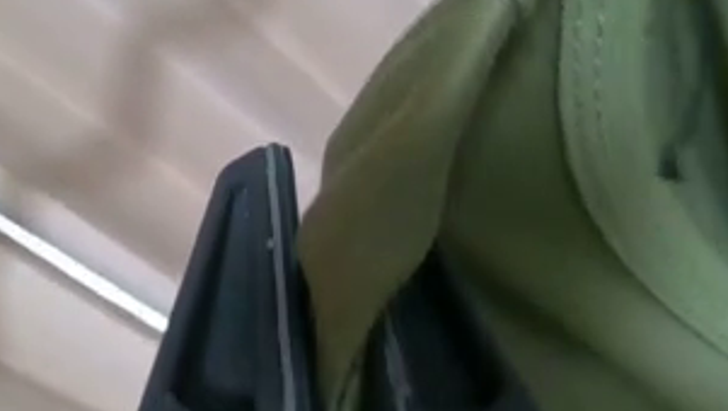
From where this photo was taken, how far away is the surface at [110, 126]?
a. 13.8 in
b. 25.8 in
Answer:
b. 25.8 in
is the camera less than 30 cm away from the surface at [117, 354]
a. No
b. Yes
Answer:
a. No
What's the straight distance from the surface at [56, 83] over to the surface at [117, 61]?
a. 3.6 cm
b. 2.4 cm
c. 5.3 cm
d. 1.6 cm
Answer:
c. 5.3 cm
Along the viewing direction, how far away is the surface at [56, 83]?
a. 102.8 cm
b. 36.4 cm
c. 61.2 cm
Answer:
c. 61.2 cm
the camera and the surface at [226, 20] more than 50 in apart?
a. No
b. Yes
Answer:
a. No
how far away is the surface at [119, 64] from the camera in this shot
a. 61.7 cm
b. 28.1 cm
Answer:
a. 61.7 cm
